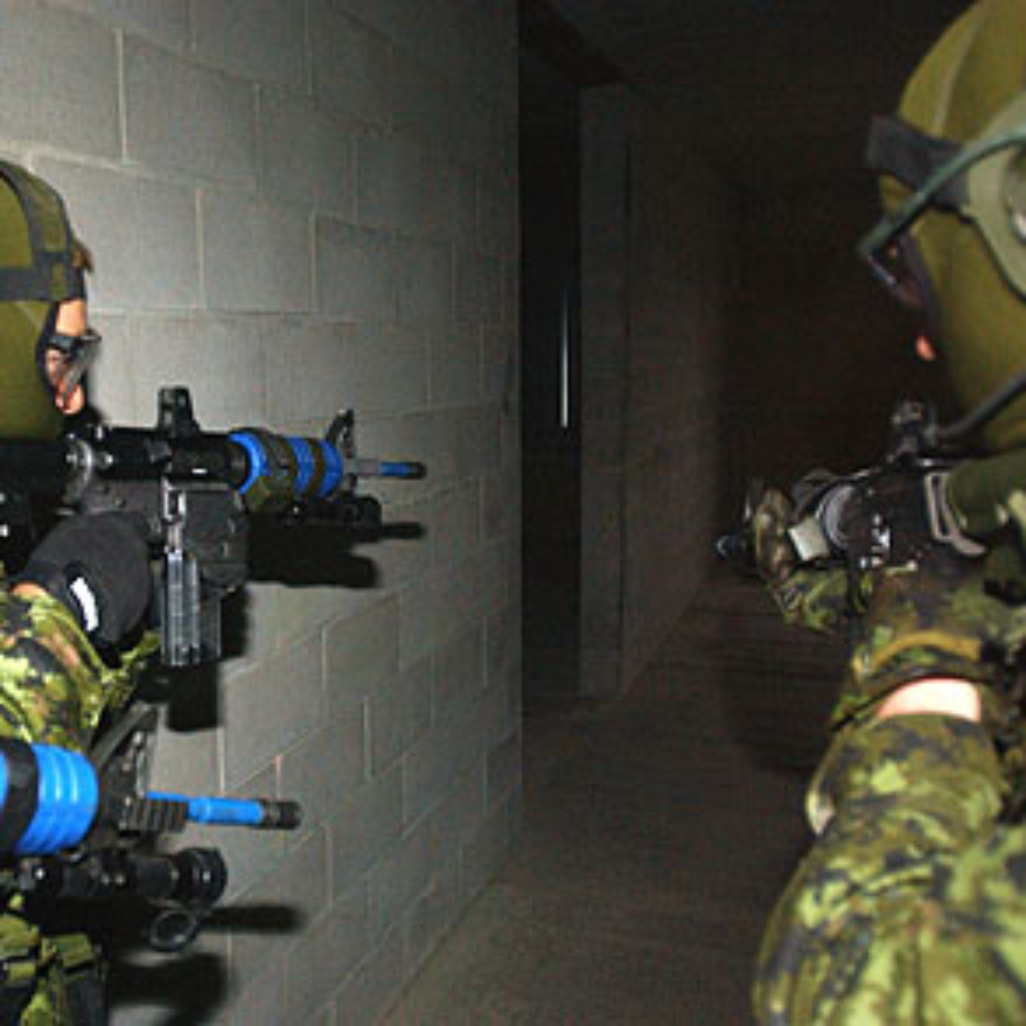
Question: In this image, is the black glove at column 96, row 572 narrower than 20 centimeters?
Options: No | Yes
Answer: Yes

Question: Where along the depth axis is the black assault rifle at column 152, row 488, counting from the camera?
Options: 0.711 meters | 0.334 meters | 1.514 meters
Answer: 1.514 meters

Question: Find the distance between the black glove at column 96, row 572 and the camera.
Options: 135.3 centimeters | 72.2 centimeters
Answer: 135.3 centimeters

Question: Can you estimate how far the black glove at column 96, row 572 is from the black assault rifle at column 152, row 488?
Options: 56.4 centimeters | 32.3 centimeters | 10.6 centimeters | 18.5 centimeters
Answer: 18.5 centimeters

